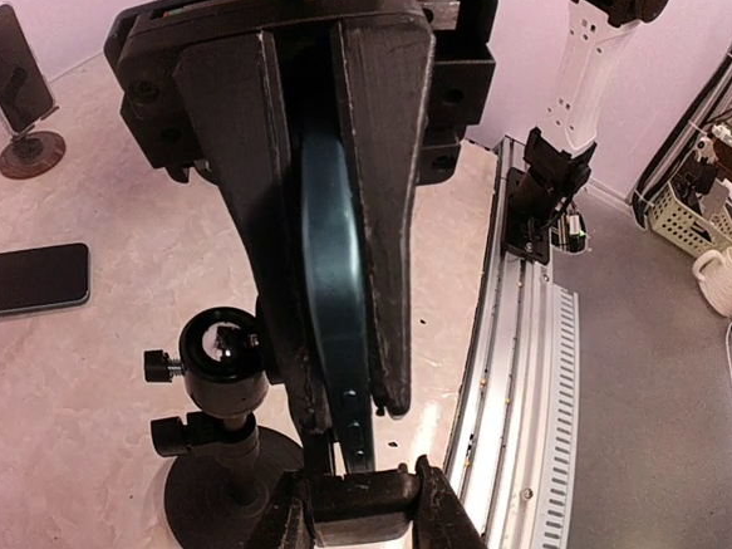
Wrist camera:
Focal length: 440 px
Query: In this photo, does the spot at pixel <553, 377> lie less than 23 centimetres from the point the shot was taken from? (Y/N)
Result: N
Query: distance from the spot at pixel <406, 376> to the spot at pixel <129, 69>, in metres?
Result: 0.09 metres
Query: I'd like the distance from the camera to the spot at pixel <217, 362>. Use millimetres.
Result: 142 millimetres
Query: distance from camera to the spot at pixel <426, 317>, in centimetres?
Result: 44 centimetres
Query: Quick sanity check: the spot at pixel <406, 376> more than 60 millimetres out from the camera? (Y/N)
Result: Y
